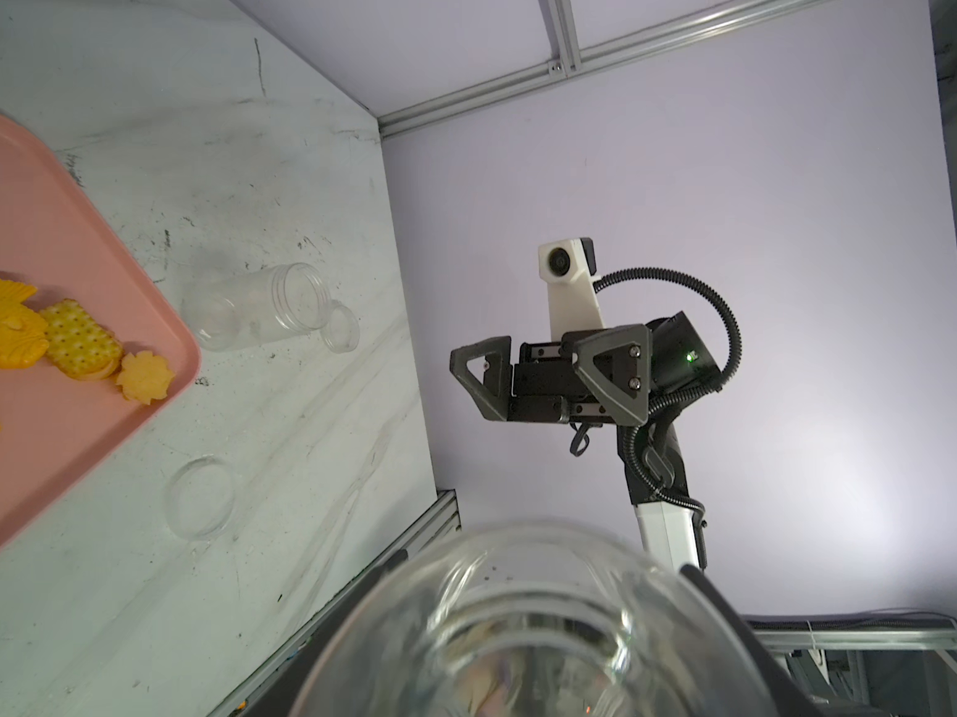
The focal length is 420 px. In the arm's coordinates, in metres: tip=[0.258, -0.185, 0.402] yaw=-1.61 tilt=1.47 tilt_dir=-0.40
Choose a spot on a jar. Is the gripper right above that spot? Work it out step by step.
Jar: pixel (532, 630)
Going straight down, the gripper lands at: (538, 588)
Offset right in the image ≈ -0.016 m
Offset up in the image ≈ -0.011 m
Image right, in the arm's axes = (cos(yaw), sin(yaw)) = (cos(-1.61), sin(-1.61)) = (-0.039, -0.999)
Image up, in the arm's axes = (-sin(yaw), cos(yaw)) = (0.999, -0.039)
Move = offset right × image right + offset up × image up = -0.016 × (-0.039, -0.999) + (-0.011) × (0.999, -0.039) = (-0.010, 0.016) m
Goal = tip + move = (0.258, -0.185) + (-0.010, 0.016) = (0.248, -0.169) m
Distance to move = √((-0.010)² + 0.016²) = 0.019 m
Lined up (within 0.02 m)? 0.019 < 0.02, so yes
